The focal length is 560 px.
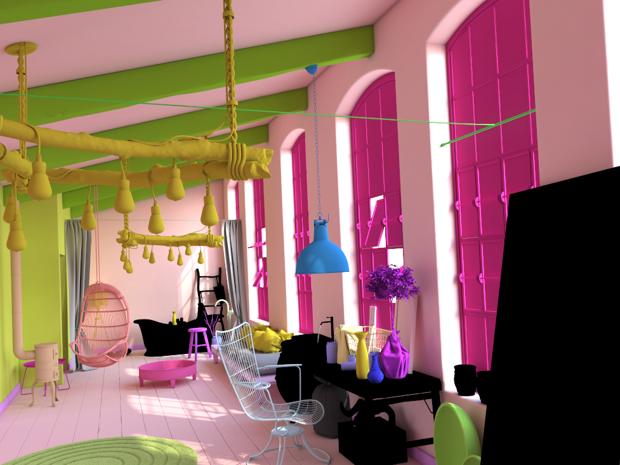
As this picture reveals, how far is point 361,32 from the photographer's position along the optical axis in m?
5.57

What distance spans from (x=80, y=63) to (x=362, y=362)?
3.25 m

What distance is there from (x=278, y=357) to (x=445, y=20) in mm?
5006

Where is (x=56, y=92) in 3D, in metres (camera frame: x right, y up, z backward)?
(-2.07, 1.14, -4.62)

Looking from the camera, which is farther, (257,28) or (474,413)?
(257,28)

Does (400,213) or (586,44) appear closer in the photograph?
(586,44)

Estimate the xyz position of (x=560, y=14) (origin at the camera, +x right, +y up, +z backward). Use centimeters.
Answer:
(146, 127, -330)

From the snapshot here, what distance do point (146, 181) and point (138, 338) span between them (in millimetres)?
9775

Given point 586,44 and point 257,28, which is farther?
point 257,28

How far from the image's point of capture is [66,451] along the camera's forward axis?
5.46 m

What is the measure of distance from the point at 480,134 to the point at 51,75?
3.38 meters

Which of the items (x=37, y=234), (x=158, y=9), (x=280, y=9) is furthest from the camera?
(x=37, y=234)

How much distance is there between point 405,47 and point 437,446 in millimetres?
3355

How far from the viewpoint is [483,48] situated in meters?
4.34

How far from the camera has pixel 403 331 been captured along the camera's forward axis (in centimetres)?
501

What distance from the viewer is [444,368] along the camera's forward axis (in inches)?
181

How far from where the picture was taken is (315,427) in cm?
580

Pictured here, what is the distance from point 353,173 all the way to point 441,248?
2263 millimetres

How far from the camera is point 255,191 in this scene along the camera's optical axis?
11277 mm

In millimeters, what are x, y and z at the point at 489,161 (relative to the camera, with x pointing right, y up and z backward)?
(1362, 541, -4272)

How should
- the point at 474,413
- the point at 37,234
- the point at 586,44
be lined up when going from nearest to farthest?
1. the point at 586,44
2. the point at 474,413
3. the point at 37,234

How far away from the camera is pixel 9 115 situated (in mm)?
4503

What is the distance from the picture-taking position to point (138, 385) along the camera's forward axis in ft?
28.4
